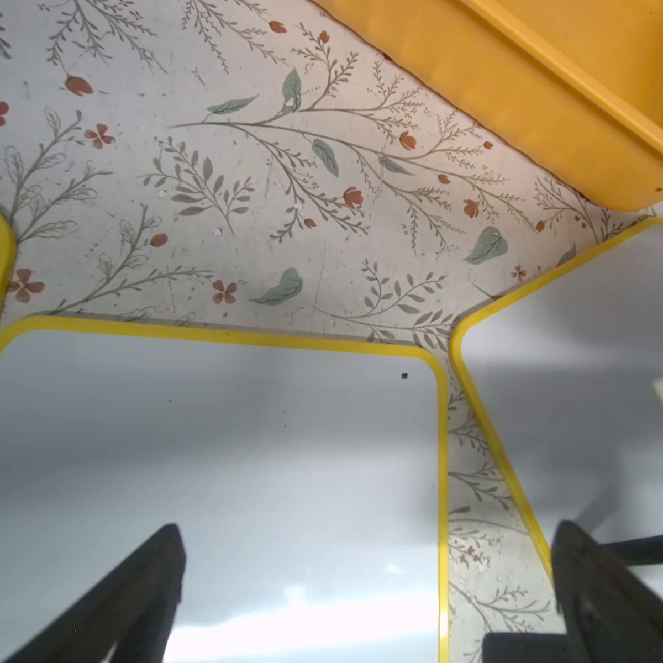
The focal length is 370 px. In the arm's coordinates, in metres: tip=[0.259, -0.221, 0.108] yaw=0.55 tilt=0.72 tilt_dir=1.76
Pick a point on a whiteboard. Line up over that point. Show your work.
Whiteboard: at (260, 440)
Where the gripper would land: (308, 479)
Offset right in the picture ≈ -0.024 m
Offset up in the picture ≈ 0.018 m
Picture right, in the arm's axes = (cos(yaw), sin(yaw)) = (cos(0.55), sin(0.55)) = (0.853, 0.523)
Picture up, in the arm's axes = (-sin(yaw), cos(yaw)) = (-0.523, 0.853)
Move = offset right × picture right + offset up × picture up = -0.024 × (0.853, 0.523) + 0.018 × (-0.523, 0.853) = (-0.030, 0.003) m
Target = tip + move = (0.259, -0.221) + (-0.030, 0.003) = (0.229, -0.218) m
Length of the move = √((-0.030)² + 0.003²) = 0.030 m
Lined up before the move (within 0.02 m)? 0.030 ≥ 0.02, so no
